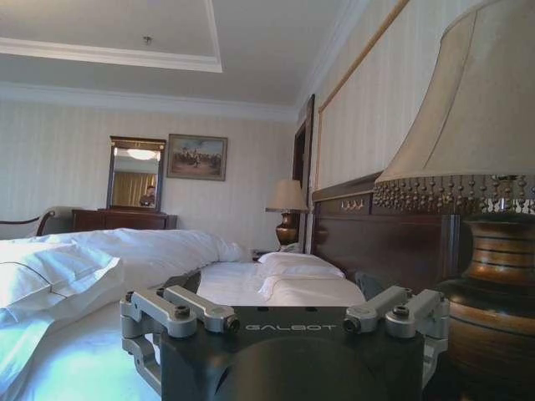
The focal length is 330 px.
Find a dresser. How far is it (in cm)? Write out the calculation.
Location: (106, 219)
Opposite edges: (73, 220), (176, 220)
Size in the image = 176 - 73 = 103 px
Actual size ≈ 115.3 cm
Depth = focal length * actual size / size in the image = 330 * 115.3 / 103 = 369.4 cm
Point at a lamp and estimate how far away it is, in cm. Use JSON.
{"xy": [463, 160], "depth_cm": 41.2}
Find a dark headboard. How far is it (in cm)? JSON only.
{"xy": [411, 251], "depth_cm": 110.7}
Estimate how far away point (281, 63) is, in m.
3.171
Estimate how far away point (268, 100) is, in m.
4.153
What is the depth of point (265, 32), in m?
2.654
